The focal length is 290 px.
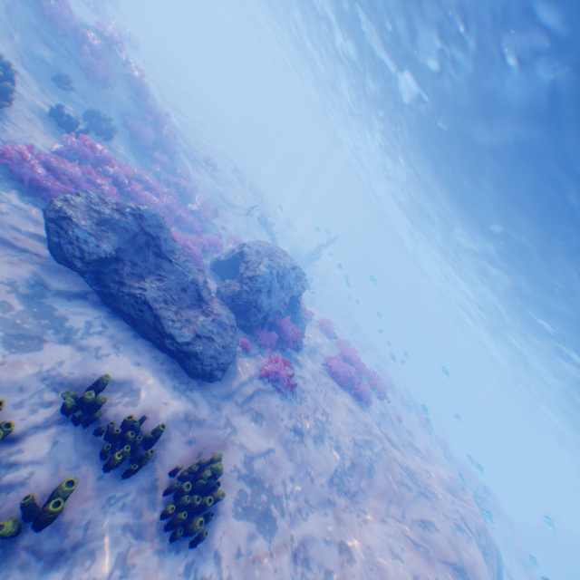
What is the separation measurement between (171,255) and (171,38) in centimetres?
6522

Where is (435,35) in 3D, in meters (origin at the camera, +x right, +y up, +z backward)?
(6.18, 10.79, -12.31)

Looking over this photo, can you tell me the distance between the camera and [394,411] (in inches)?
683

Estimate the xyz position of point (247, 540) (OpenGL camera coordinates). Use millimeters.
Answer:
(-733, -4357, -5043)

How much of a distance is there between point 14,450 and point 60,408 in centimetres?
72

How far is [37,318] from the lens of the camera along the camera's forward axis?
5078 millimetres

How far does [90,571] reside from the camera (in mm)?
3615

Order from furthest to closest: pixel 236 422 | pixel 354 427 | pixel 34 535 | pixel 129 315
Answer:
pixel 354 427 → pixel 236 422 → pixel 129 315 → pixel 34 535

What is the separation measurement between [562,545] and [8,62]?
58.1m

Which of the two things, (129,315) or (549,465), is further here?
(549,465)

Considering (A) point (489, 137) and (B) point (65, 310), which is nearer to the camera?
(B) point (65, 310)

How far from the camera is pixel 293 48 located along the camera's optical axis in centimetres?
3556

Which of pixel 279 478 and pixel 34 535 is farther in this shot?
pixel 279 478

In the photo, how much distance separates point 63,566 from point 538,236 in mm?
19805

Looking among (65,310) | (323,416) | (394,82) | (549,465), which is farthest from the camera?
(549,465)

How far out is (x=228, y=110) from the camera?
65938mm

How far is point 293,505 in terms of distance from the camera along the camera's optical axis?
631 centimetres

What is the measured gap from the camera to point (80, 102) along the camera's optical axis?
1168 cm

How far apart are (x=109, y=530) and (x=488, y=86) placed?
17.0 metres

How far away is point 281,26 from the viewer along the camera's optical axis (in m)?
34.2

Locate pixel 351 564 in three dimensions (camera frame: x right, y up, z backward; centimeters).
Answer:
(124, -555, -587)

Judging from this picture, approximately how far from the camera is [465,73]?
12.1 metres

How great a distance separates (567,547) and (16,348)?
176 ft
